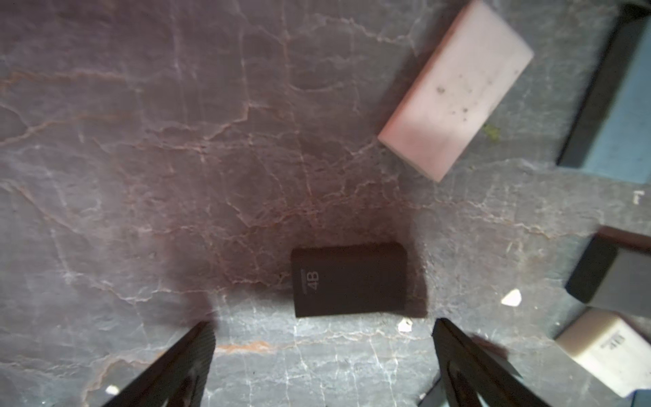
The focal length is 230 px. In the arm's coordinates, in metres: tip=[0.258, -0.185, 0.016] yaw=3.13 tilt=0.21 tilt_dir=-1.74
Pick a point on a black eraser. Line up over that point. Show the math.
Black eraser: pixel (348, 280)
Going straight down, the gripper lands at: (322, 318)
Offset right in the image ≈ 0.010 m
Offset up in the image ≈ 0.024 m
Image right, in the arm's axes = (cos(yaw), sin(yaw)) = (cos(3.13), sin(3.13)) = (-1.000, 0.012)
Image up, in the arm's axes = (-sin(yaw), cos(yaw)) = (-0.012, -1.000)
Move = offset right × image right + offset up × image up = 0.010 × (-1.000, 0.012) + 0.024 × (-0.012, -1.000) = (-0.010, -0.024) m
Target = tip + move = (0.258, -0.185) + (-0.010, -0.024) = (0.248, -0.209) m
Distance to move = √((-0.010)² + (-0.024)²) = 0.026 m
Lined up before moving (within 0.02 m)? 0.026 ≥ 0.02, so no
